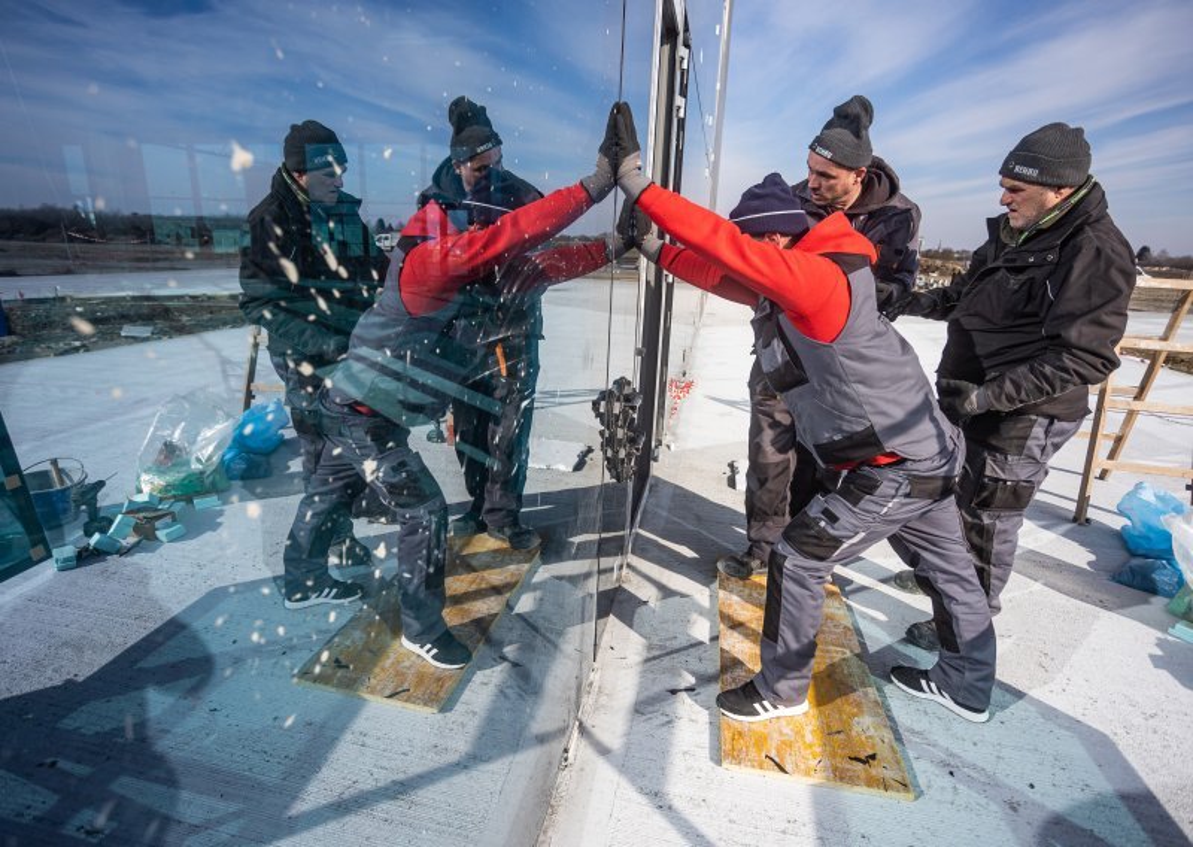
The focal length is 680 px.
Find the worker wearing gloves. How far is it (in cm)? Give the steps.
Location: (840, 431)
Endpoints: (625, 109), (965, 718)
Size in the image = sqrt((965 - 625)^2 + (718 - 109)^2) = 697 px
Physical size: about 172.1 cm
Distance = focal length * physical size / size in the image = 680 * 172.1 / 697 = 167.9 cm
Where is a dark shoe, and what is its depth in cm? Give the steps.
Location: (934, 692)
Endpoints: (891, 668), (986, 720)
Size in the image = sqrt((986 - 891)^2 + (720 - 668)^2) = 108 px
Physical size: about 31.5 cm
Distance = focal length * physical size / size in the image = 680 * 31.5 / 108 = 198.3 cm
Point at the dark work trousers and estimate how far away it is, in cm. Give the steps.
Location: (847, 537)
Endpoints: (764, 615), (967, 546)
Size in the image = sqrt((967 - 764)^2 + (615 - 546)^2) = 214 px
Physical size: about 56.0 cm
Distance = focal length * physical size / size in the image = 680 * 56.0 / 214 = 177.9 cm
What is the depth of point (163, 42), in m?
0.600
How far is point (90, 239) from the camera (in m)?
0.610
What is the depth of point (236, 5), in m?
0.618
